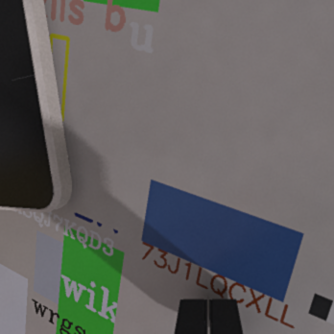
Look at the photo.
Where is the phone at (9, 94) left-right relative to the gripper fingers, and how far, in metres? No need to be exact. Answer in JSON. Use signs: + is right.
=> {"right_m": -0.07}
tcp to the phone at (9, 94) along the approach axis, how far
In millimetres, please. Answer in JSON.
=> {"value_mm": 29}
